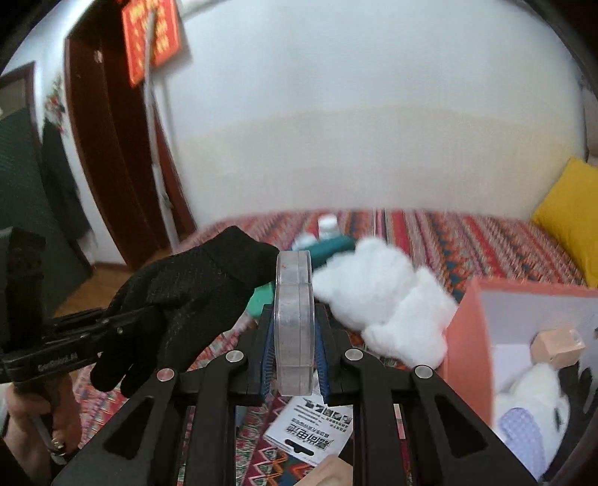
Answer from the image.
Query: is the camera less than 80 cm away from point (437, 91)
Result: yep
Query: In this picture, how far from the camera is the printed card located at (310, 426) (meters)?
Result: roughly 0.193 m
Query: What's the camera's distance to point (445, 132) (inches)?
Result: roughly 18.7 in
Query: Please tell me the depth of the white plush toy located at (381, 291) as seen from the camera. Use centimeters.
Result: roughly 26.6 cm
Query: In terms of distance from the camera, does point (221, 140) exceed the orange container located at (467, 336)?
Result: yep
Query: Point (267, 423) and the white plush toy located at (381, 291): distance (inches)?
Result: roughly 8.5 in
